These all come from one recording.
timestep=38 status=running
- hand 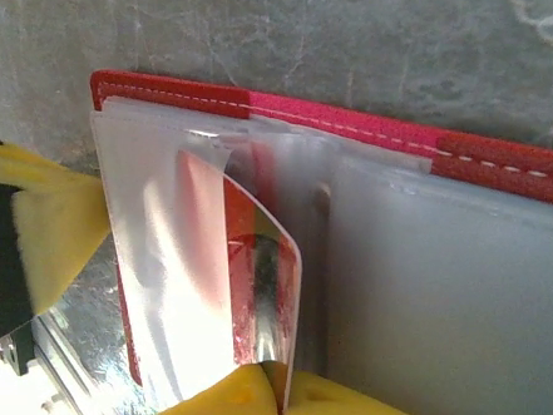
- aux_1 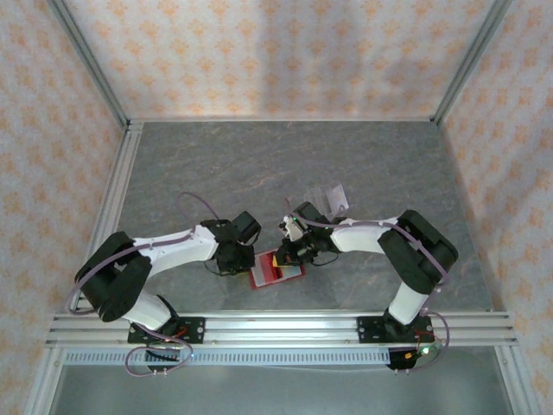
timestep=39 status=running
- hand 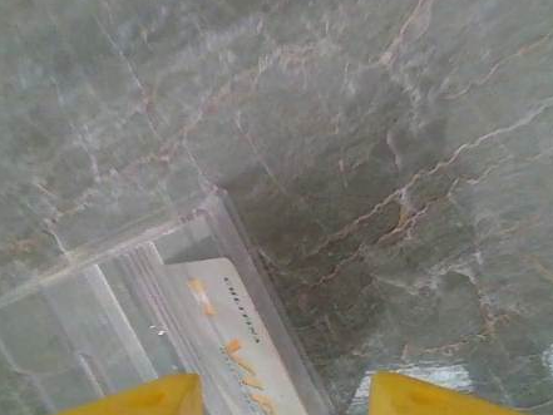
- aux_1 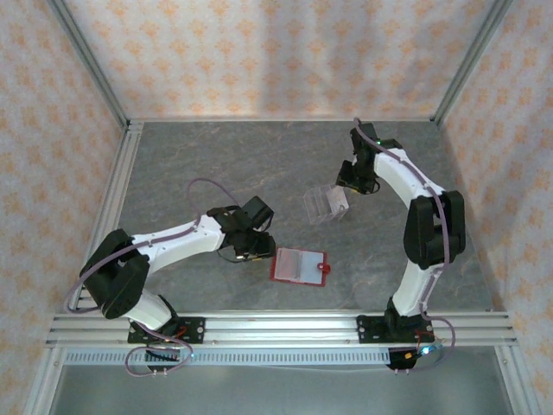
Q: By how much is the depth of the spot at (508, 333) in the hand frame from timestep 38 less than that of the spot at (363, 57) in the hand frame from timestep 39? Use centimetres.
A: 8.6 centimeters
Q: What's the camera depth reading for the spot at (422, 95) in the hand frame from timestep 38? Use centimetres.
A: 7.2 centimeters
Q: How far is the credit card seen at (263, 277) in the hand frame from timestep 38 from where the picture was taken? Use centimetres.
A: 10.5 centimeters
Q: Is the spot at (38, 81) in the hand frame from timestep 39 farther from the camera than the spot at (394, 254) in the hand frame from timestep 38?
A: yes
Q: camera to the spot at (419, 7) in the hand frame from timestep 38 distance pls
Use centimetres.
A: 6.9 centimeters
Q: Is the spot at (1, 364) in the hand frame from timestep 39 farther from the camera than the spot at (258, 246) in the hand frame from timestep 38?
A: yes
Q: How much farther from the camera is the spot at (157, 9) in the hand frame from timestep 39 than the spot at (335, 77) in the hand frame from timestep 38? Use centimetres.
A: 8.6 centimeters
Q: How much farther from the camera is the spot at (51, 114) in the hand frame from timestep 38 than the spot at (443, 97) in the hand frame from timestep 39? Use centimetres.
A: 2.3 centimeters
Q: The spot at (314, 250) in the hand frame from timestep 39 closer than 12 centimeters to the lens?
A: no
